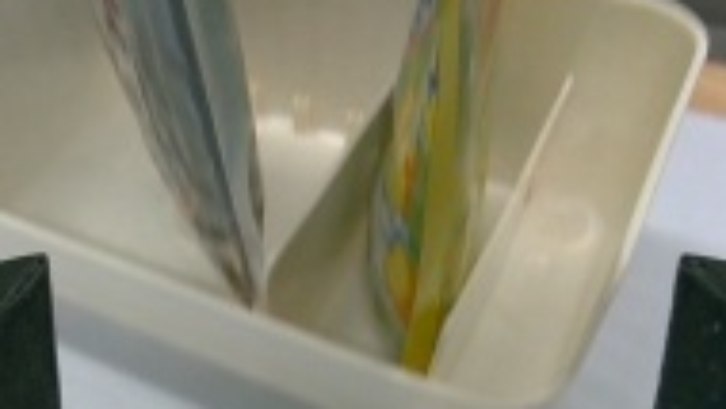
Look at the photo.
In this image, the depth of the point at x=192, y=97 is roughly 202 mm.
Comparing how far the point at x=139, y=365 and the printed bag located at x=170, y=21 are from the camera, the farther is the point at x=139, y=365.
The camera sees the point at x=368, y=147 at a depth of 280 mm.
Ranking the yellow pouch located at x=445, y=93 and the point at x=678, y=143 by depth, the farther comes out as the point at x=678, y=143.
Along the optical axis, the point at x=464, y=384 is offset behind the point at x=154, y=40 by 69 mm.
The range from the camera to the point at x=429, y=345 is 224 mm.
